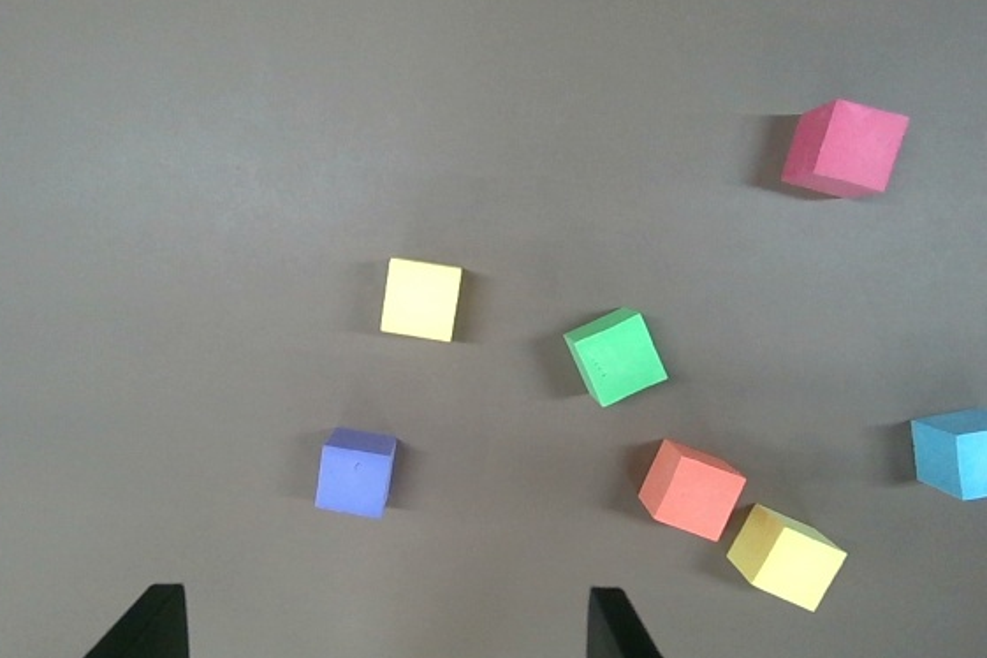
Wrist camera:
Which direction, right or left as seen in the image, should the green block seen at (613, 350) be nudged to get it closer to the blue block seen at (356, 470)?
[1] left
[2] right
1
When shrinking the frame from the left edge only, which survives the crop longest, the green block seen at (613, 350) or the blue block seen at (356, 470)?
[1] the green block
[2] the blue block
1
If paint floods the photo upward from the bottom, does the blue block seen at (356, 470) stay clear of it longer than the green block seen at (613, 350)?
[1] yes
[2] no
2
